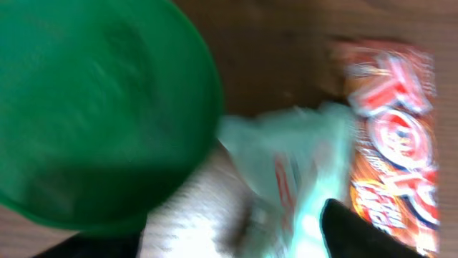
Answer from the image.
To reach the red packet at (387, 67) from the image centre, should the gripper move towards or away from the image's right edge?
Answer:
towards
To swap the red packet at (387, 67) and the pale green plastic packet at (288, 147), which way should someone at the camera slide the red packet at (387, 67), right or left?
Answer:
left
